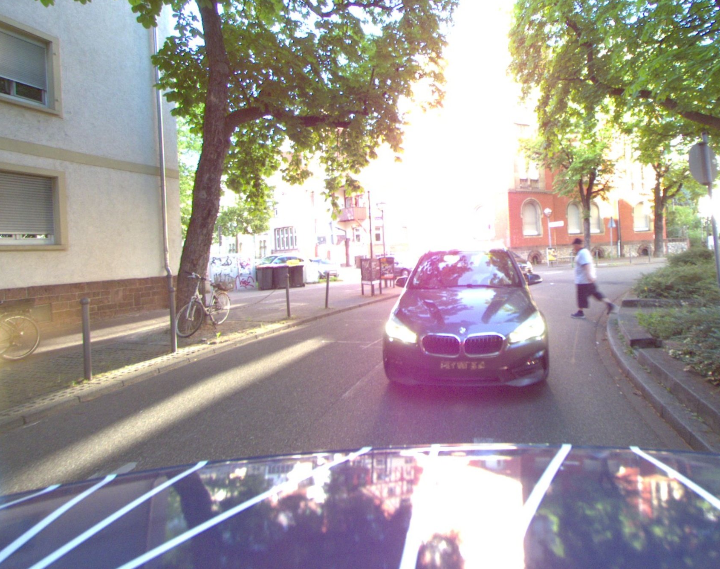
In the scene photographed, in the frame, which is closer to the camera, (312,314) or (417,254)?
(312,314)

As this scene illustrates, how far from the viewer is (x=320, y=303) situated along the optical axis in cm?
1307

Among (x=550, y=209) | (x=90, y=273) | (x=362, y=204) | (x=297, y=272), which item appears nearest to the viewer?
(x=90, y=273)

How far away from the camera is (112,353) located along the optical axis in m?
7.95

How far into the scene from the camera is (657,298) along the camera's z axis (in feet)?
23.9

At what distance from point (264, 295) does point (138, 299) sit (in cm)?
524

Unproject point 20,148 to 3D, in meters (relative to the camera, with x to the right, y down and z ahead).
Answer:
(-6.85, -2.89, 9.50)

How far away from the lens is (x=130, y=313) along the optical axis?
11471mm

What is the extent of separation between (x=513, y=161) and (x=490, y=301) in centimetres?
2345

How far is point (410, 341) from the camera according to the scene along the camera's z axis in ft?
13.0

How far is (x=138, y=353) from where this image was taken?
7.76 m

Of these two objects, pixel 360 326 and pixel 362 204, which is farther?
pixel 362 204

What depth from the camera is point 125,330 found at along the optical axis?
10.2 meters

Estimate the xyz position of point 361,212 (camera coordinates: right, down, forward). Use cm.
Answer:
(63, -755, 4103)

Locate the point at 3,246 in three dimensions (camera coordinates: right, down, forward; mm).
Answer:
(-7088, -852, 9608)

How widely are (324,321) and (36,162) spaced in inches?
276

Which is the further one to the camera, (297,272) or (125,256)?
(297,272)

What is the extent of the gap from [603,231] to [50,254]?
3133 centimetres

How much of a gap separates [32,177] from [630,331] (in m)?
12.2

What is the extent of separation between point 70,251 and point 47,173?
174 centimetres

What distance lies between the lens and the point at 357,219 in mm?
40712

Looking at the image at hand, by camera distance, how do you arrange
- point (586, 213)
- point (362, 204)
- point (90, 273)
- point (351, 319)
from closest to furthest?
point (351, 319) → point (90, 273) → point (586, 213) → point (362, 204)

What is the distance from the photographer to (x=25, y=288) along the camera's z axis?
31.9 ft
